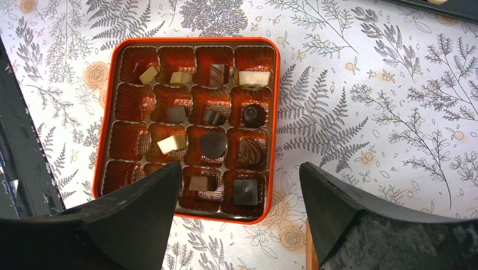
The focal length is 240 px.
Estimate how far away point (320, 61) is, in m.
0.291
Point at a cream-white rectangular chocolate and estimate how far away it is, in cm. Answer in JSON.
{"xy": [173, 143], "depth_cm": 26.7}
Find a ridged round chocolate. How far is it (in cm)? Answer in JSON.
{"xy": [249, 148], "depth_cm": 27.3}
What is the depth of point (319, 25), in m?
0.297
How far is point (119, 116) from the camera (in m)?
0.272
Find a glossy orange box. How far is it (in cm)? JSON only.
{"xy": [136, 126], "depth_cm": 28.1}
